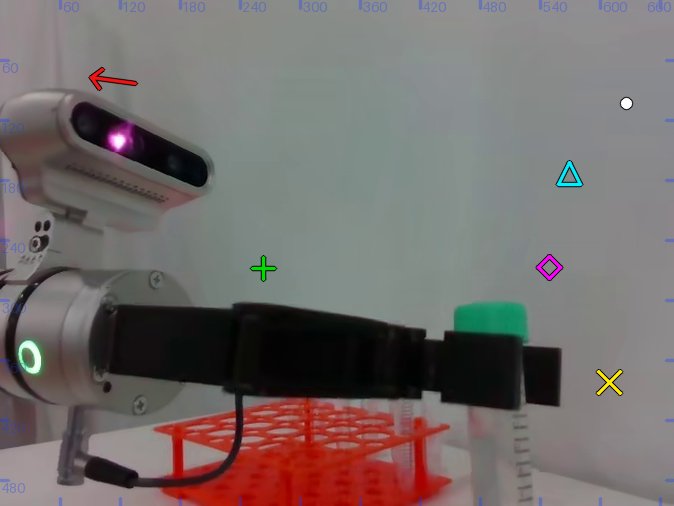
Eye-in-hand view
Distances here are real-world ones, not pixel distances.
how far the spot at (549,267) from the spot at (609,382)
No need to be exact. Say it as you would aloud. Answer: eleven centimetres
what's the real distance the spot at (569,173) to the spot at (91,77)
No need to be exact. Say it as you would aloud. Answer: ninety-six centimetres
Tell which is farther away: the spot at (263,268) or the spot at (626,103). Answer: the spot at (263,268)
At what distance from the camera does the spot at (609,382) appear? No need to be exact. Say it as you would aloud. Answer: fifty-four centimetres
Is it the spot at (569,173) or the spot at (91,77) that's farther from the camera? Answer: the spot at (91,77)
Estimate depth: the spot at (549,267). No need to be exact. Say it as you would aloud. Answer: fifty-eight centimetres
